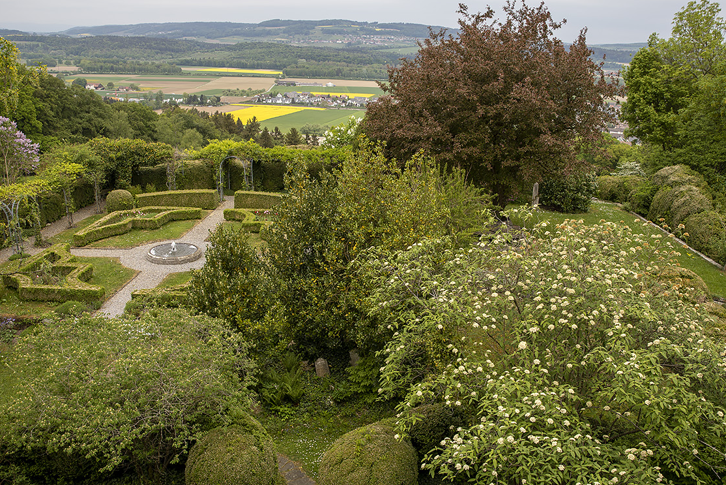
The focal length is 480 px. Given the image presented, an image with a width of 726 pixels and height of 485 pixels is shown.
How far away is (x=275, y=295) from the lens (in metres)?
11.2

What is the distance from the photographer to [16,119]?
1424 inches

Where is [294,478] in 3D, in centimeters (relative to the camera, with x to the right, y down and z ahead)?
(-125, 432, 874)

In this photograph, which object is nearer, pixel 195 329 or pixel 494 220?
pixel 195 329

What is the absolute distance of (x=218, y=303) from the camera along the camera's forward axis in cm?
1064

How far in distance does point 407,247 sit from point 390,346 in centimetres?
296

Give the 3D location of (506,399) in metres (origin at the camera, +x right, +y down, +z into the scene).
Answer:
(1.83, 1.99, 5.97)

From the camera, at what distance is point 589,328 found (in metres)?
7.17

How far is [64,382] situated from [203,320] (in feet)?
7.83

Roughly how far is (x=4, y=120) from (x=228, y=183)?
38.2ft

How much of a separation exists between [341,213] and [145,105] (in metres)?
58.5

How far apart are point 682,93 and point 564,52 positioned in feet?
53.5

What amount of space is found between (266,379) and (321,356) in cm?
159

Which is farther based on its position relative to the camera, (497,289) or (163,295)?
(163,295)

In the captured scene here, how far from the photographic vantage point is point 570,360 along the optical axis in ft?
22.3

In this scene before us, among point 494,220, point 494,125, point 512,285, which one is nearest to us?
point 512,285

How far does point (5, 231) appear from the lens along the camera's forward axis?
21.0 meters

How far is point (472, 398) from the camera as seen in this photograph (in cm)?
717

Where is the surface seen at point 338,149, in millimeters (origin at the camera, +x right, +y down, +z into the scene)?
(-1397, -5427, 28428)

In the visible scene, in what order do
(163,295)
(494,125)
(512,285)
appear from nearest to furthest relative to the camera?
(512,285)
(163,295)
(494,125)

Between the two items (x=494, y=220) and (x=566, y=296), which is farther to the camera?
(x=494, y=220)

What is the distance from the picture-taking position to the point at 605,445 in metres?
5.99

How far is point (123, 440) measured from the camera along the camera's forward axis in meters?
7.00
